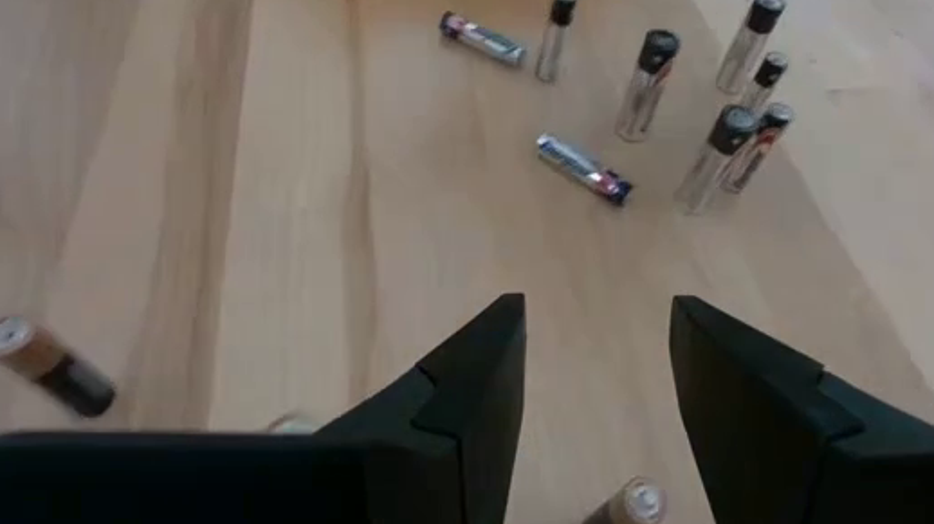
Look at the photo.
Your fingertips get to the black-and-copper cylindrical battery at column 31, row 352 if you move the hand 124 millimeters left, 18 millimeters down and 12 millimeters forward.
